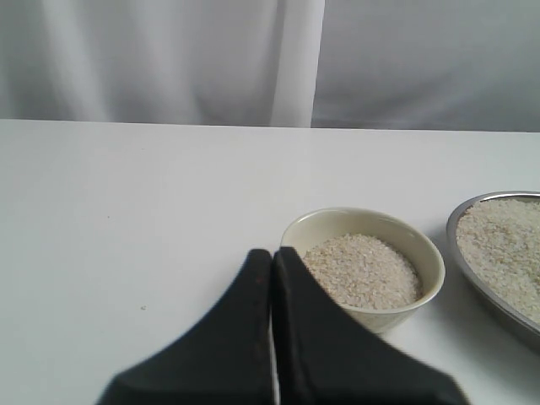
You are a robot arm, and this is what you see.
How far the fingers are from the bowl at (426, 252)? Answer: 10.3 inches.
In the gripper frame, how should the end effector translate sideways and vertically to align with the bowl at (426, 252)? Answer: Right 5.1 inches / down 4.0 inches.
